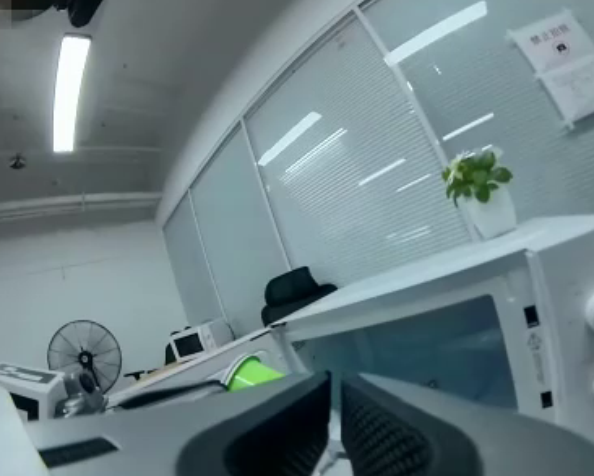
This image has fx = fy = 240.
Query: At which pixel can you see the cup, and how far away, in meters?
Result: 249,372, 0.20 m
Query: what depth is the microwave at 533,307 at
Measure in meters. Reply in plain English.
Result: 0.16 m or so.
